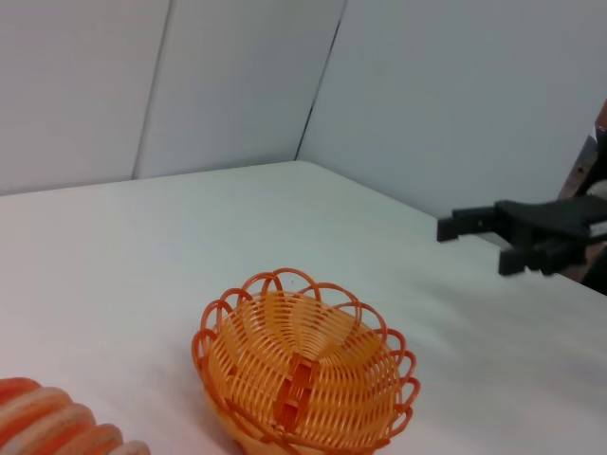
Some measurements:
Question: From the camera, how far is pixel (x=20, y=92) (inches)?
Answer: Pixel (x=20, y=92) sits about 16.9 inches away.

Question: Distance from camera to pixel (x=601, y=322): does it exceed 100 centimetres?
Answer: nope

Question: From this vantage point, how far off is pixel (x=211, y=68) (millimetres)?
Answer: 608 millimetres from the camera.

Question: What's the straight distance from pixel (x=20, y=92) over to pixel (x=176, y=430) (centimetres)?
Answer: My estimate is 28.6 centimetres.

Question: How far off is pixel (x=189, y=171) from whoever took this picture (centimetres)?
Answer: I'd say 65.6 centimetres.

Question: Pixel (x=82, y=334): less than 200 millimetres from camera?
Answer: nope

